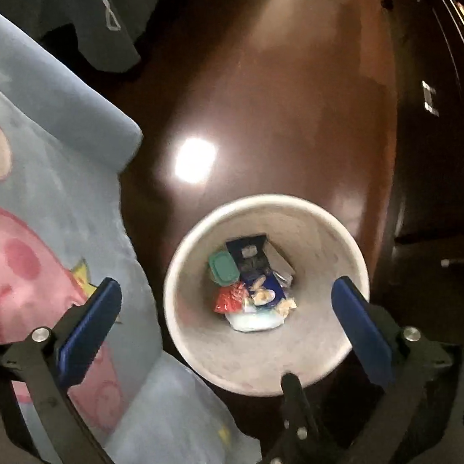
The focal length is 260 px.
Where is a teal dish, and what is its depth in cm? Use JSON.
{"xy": [223, 268], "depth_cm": 41.0}
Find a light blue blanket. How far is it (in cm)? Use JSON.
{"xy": [31, 178], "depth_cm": 14.7}
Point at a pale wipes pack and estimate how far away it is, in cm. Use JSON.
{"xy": [254, 322], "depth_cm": 40.3}
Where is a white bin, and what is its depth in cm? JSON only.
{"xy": [250, 363], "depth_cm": 28.7}
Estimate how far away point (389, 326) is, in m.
0.067
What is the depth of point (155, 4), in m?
0.445
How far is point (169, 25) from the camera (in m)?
0.605
